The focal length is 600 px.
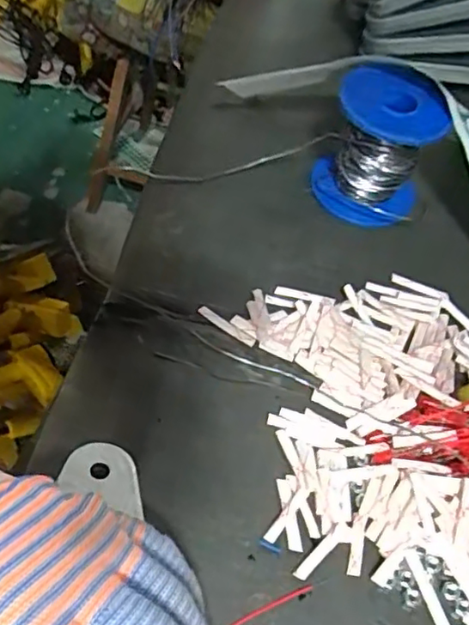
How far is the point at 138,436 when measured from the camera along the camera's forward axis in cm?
26.6

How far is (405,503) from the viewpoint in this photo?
25.1 centimetres

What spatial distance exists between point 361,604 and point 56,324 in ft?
2.913

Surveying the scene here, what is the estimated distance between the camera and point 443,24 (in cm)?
45.1

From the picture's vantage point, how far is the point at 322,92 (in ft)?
1.457

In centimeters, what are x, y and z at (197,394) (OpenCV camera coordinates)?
(-1.8, 4.0, 28.1)

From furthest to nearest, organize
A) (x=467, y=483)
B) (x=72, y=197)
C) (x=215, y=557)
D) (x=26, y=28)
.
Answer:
(x=26, y=28) > (x=72, y=197) > (x=467, y=483) > (x=215, y=557)

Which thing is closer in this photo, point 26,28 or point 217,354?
point 217,354

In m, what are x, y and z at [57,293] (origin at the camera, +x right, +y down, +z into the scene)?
(-0.314, -0.031, 1.060)

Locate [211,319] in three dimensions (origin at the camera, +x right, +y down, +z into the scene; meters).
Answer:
(-0.012, 0.005, 0.310)

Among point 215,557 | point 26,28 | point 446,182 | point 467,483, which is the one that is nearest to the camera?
point 215,557

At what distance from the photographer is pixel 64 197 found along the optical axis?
150.1cm

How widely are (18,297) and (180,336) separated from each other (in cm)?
80.0

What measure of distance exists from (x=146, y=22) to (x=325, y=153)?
0.760 meters

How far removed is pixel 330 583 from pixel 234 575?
3.9cm

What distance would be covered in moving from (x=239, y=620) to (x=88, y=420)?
11.2 centimetres

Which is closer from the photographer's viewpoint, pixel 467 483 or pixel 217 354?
pixel 467 483

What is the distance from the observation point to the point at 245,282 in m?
0.327

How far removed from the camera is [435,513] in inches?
9.85

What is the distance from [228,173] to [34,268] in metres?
0.739

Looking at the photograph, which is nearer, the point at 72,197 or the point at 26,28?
the point at 72,197

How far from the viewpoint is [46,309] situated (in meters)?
1.023

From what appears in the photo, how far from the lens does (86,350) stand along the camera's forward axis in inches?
11.39
